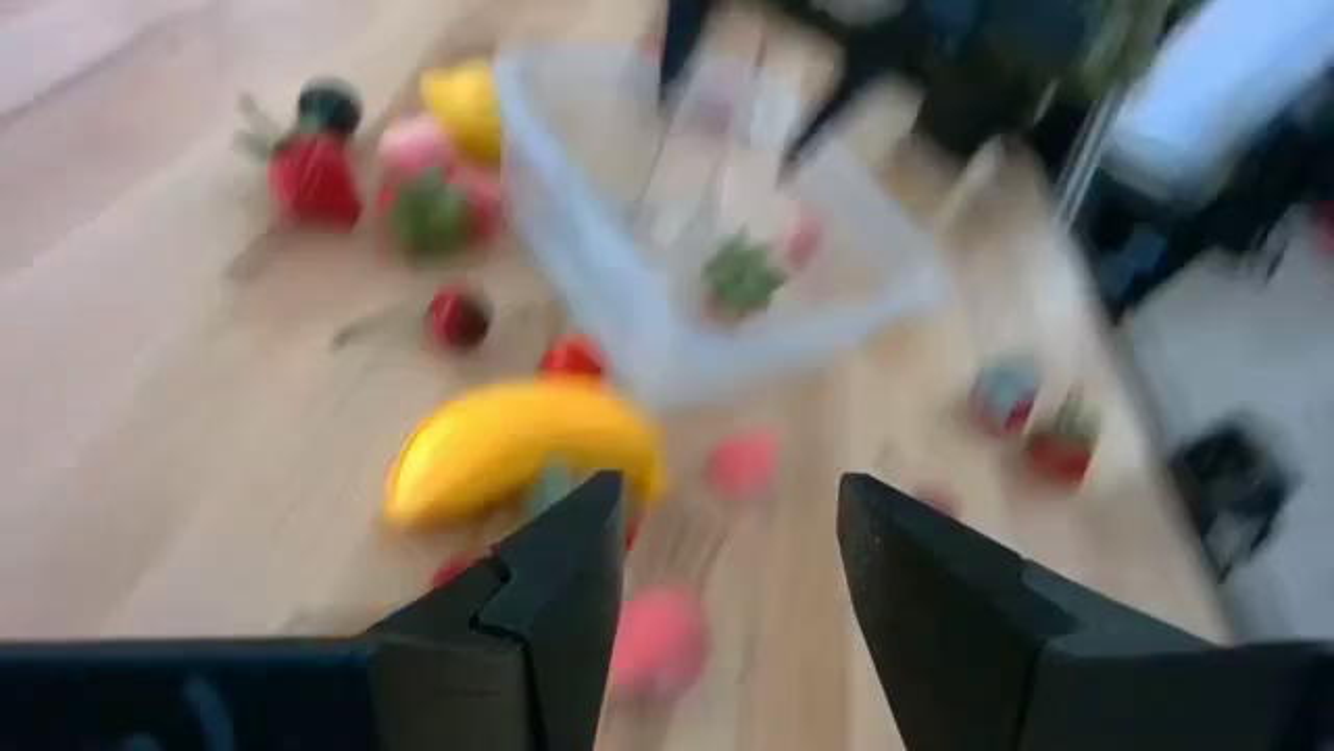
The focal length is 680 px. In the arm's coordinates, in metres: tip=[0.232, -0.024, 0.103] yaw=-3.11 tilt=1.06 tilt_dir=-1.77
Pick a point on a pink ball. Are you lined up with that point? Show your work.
Pink ball: pixel (659, 649)
Where the gripper would land, going straight down: (565, 669)
Offset right in the image ≈ 0.028 m
Offset up in the image ≈ 0.008 m
Image right, in the arm's axes = (cos(yaw), sin(yaw)) = (cos(-3.11), sin(-3.11)) = (-1.000, -0.032)
Image up, in the arm's axes = (-sin(yaw), cos(yaw)) = (0.032, -1.000)
Move = offset right × image right + offset up × image up = 0.028 × (-1.000, -0.032) + 0.008 × (0.032, -1.000) = (-0.028, -0.009) m
Target = tip + move = (0.232, -0.024) + (-0.028, -0.009) = (0.204, -0.033) m
Length of the move = √((-0.028)² + (-0.009)²) = 0.029 m
Lined up (within 0.02 m)? 0.029 ≥ 0.02, so no
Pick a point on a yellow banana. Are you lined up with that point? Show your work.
Yellow banana: pixel (522, 424)
Where the gripper would land, going straight down: (565, 669)
Offset right in the image ≈ -0.025 m
Offset up in the image ≈ 0.065 m
Image right, in the arm's axes = (cos(yaw), sin(yaw)) = (cos(-3.11), sin(-3.11)) = (-1.000, -0.032)
Image up, in the arm's axes = (-sin(yaw), cos(yaw)) = (0.032, -1.000)
Move = offset right × image right + offset up × image up = -0.025 × (-1.000, -0.032) + 0.065 × (0.032, -1.000) = (0.027, -0.064) m
Target = tip + move = (0.232, -0.024) + (0.027, -0.064) = (0.259, -0.088) m
Length of the move = √(0.027² + (-0.064)²) = 0.069 m
Lined up (within 0.02 m)? 0.069 ≥ 0.02, so no
